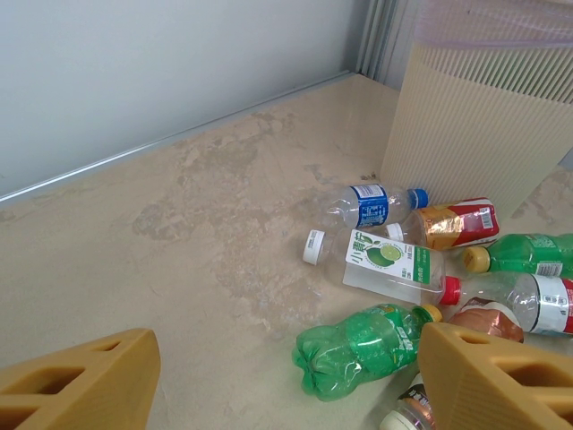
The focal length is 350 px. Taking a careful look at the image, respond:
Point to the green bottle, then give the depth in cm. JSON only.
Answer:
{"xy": [367, 346], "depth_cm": 30.1}

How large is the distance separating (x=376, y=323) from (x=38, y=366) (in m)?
0.286

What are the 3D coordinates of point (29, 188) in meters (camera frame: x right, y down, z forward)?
(-0.366, -0.035, 0.499)

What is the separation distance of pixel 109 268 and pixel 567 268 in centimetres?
52.6

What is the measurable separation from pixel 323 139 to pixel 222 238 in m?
0.293

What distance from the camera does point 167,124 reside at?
2.241ft

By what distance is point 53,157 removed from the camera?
57.1 cm

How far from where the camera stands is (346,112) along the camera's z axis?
0.715 metres

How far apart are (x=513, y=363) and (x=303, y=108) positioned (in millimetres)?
688

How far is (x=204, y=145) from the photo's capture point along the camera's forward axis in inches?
23.43

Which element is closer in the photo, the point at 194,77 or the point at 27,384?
the point at 27,384

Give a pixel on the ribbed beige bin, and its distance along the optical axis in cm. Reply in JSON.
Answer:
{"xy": [483, 116], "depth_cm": 38.4}

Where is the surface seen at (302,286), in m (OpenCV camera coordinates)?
(0.022, 0.086, 0.408)

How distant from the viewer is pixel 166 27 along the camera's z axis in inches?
22.72

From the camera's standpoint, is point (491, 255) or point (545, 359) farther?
point (491, 255)

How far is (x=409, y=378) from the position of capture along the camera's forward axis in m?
0.338

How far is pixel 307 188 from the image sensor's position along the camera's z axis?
1.753 feet

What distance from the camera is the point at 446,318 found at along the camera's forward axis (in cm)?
38.6

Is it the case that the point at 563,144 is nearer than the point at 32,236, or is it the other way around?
the point at 563,144
